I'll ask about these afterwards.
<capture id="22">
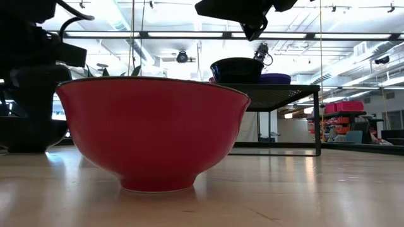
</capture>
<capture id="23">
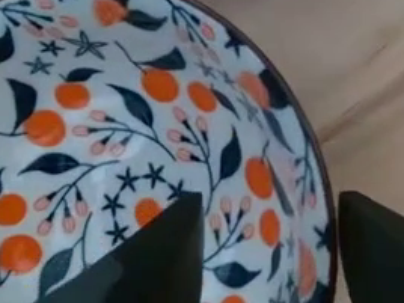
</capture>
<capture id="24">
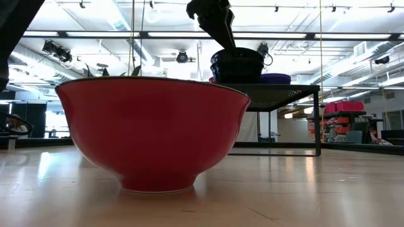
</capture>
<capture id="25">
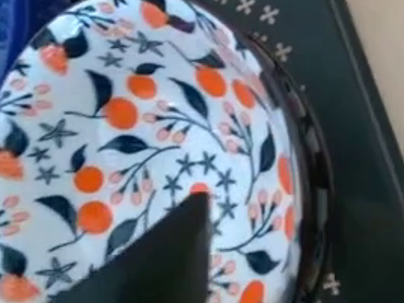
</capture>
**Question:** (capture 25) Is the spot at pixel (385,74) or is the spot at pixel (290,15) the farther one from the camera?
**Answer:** spot at pixel (385,74)

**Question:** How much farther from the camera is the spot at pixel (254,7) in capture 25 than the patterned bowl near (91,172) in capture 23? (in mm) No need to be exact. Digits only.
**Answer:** 33

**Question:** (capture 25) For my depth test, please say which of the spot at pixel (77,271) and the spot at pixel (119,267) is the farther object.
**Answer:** spot at pixel (77,271)

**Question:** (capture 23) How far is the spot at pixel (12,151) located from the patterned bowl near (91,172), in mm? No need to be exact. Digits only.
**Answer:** 24

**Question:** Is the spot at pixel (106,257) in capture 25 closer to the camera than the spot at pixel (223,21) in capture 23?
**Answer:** nope

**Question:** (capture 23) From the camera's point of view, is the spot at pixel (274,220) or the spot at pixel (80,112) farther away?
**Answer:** spot at pixel (80,112)

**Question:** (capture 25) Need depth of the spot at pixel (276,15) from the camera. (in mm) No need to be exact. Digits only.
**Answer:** 184

